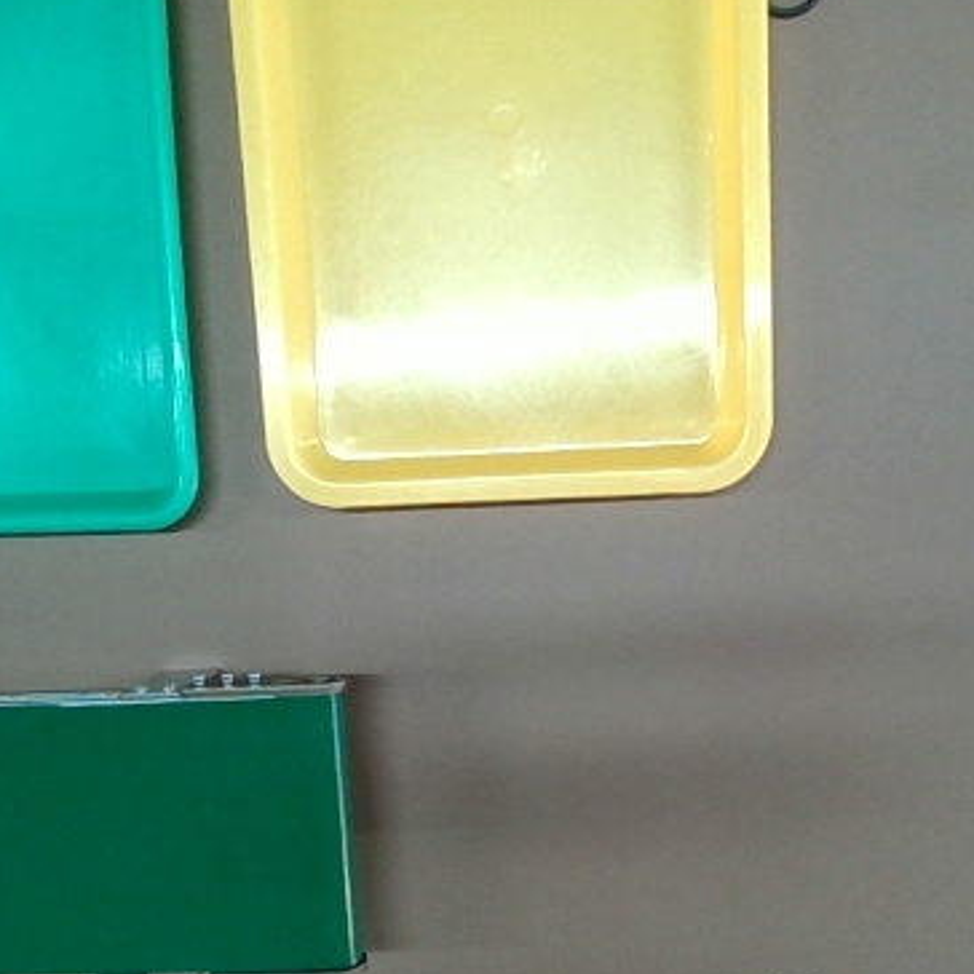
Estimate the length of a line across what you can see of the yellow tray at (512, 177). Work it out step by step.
Physical span ≈ 26.3 cm
Edge pixels: (253, 246), (769, 240)
Span in the image = √((769 - 253)² + (246 - 240)²) = 516 px
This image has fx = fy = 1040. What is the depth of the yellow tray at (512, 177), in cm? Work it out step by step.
Depth = focal length · physical span / span in the image = 1040 · 26.3 / 516 = 53.0 cm
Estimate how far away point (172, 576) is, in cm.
58.4
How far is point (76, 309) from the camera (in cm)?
56.1
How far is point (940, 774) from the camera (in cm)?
58.6
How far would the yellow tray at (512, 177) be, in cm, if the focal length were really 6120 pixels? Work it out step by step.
Depth = focal length · physical span / span in the image = 6120 · 26.3 / 516 = 311.9 cm
